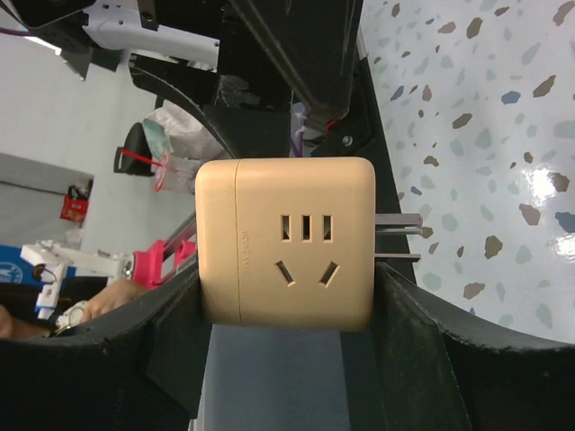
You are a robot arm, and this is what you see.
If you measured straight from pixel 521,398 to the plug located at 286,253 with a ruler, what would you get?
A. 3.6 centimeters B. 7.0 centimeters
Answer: B. 7.0 centimeters
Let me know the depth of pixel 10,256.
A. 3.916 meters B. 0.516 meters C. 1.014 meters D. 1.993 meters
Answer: D. 1.993 meters
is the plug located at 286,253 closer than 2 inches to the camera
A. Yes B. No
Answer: B. No
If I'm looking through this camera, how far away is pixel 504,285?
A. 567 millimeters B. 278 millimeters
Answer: B. 278 millimeters
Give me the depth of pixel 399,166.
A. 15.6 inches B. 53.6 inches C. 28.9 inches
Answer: A. 15.6 inches
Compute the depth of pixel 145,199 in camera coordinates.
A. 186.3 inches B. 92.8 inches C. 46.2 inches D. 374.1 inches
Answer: B. 92.8 inches
